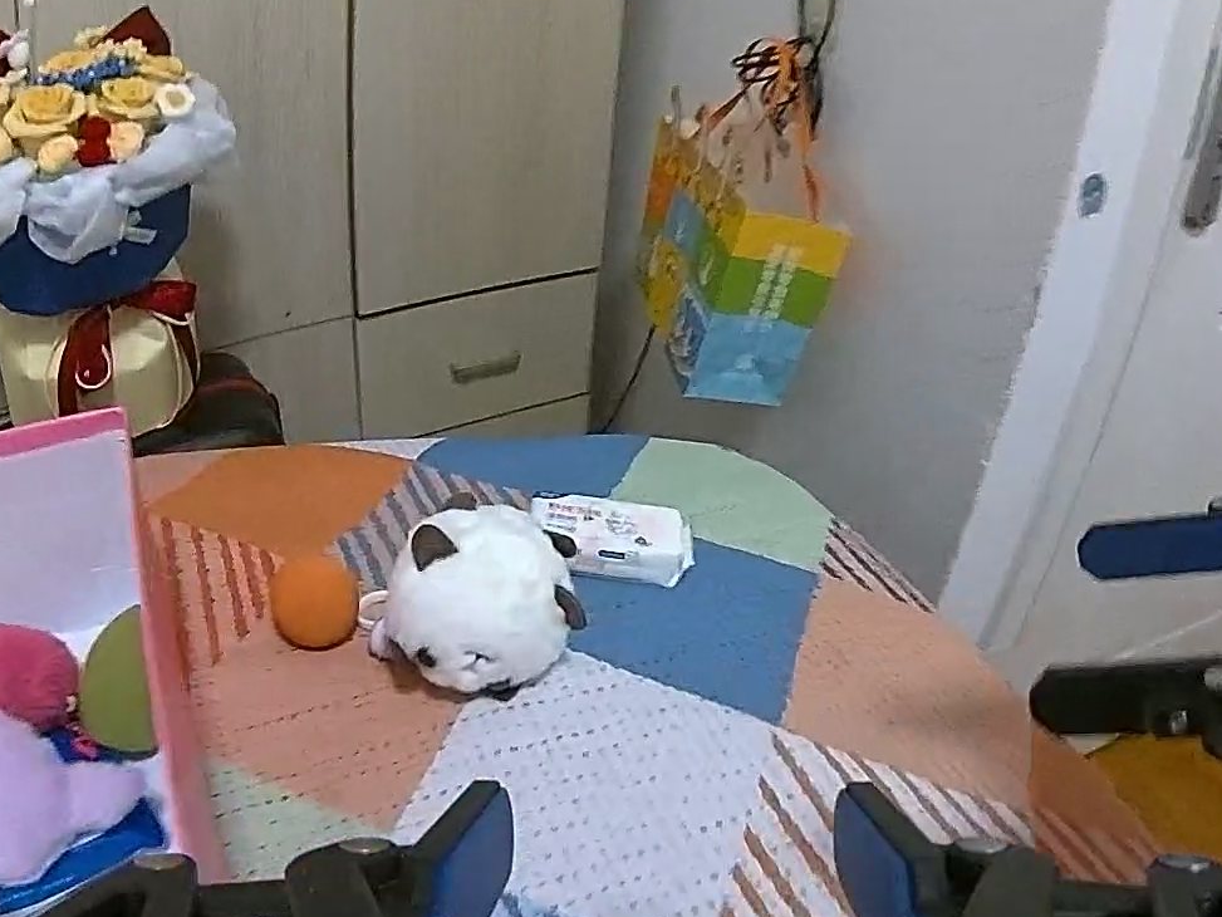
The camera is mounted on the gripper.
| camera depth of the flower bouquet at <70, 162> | 53 cm |
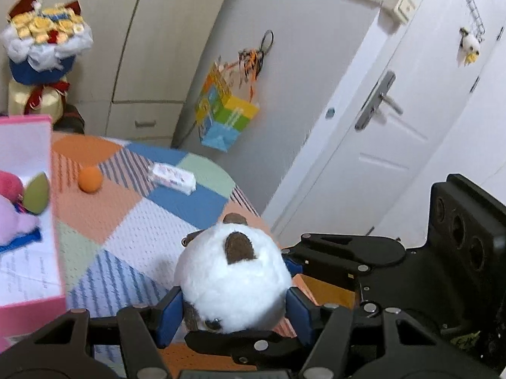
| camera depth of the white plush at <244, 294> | 15 cm |
